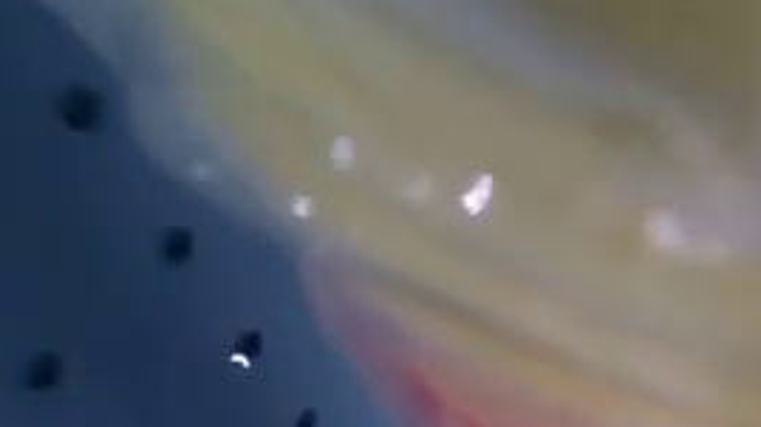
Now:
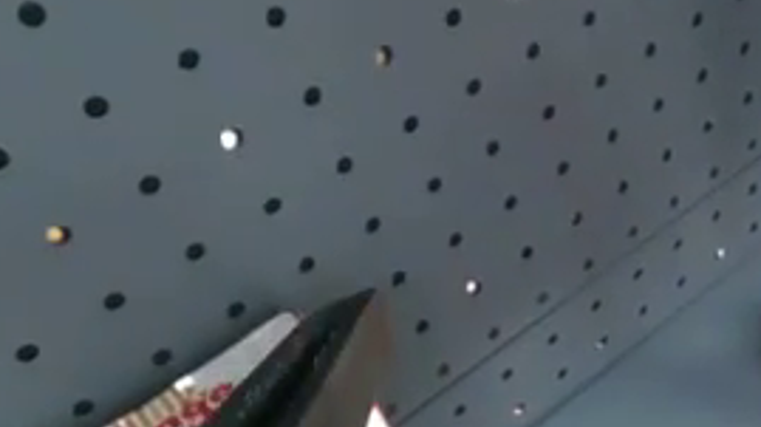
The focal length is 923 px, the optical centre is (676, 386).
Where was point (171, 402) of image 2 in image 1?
out of view
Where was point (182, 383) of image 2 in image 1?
out of view
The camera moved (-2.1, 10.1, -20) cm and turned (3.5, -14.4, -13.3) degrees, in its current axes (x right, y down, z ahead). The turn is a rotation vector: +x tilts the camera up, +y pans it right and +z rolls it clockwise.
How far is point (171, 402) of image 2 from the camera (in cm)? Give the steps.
Match in image 1: out of view, so can't triangulate
Estimated depth ~ 26.3 cm
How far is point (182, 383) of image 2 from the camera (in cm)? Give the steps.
Match in image 1: out of view, so can't triangulate
Estimated depth ~ 26.7 cm
